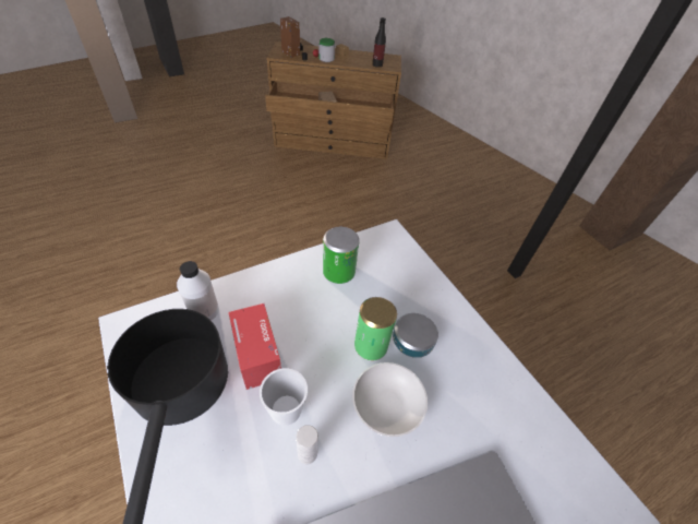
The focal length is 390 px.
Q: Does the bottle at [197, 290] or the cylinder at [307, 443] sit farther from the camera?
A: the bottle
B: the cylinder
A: A
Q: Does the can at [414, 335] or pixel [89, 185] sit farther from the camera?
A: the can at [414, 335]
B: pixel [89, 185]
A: B
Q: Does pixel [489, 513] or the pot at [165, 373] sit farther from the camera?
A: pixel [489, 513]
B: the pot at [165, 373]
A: B
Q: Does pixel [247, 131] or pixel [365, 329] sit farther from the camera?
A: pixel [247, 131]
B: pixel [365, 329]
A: A
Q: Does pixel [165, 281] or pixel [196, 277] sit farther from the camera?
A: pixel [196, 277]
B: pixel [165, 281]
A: B
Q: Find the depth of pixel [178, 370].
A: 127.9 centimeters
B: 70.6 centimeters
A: B
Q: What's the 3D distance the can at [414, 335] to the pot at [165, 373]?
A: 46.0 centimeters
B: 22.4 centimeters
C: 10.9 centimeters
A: A
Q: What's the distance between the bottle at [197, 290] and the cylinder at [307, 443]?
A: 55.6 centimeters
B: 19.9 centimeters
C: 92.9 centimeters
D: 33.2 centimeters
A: D
